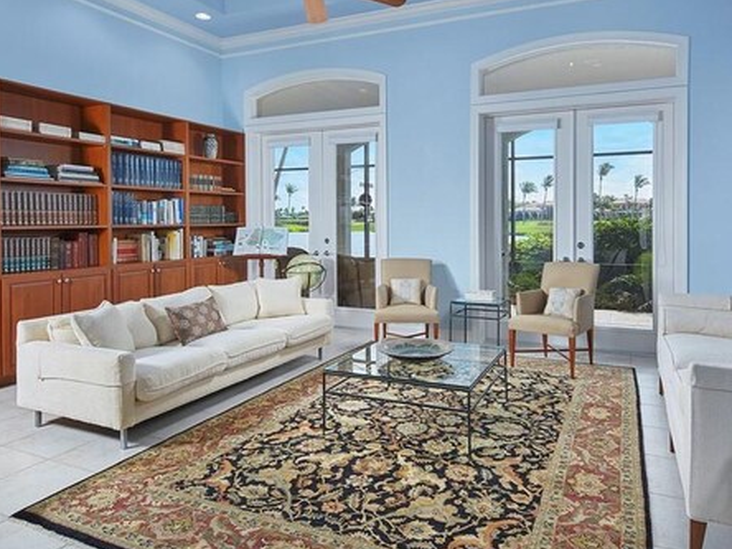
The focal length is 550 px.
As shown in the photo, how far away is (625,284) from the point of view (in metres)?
5.24

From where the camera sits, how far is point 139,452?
3.21 m

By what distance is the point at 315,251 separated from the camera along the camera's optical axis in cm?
693

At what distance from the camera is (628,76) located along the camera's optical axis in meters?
5.08

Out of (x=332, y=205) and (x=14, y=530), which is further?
(x=332, y=205)

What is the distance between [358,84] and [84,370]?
4.51m

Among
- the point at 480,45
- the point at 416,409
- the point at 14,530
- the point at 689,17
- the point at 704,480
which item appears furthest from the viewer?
the point at 480,45

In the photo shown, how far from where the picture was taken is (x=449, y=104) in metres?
5.80

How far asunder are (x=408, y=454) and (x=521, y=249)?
331 cm

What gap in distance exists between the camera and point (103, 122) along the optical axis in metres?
5.48

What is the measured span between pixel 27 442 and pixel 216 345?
1.17 meters

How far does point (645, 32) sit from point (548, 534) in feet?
15.3

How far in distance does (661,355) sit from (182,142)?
17.5ft

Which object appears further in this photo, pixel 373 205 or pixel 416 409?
pixel 373 205

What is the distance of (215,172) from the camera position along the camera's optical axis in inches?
280

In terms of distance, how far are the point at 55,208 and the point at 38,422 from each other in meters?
2.19

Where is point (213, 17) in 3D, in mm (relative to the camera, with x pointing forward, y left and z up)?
(6233, 1655, 2831)

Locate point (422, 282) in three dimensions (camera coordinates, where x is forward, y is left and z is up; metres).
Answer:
(5.63, -0.59, -0.08)

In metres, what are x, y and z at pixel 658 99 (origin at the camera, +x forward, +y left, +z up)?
(4.91, -2.73, 1.63)

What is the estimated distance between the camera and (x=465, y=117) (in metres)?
5.73

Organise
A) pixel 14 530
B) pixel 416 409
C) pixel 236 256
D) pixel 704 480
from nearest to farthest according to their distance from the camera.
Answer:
pixel 704 480 < pixel 14 530 < pixel 416 409 < pixel 236 256

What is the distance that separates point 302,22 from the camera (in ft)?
20.7

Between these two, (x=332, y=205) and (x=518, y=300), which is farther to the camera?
(x=332, y=205)
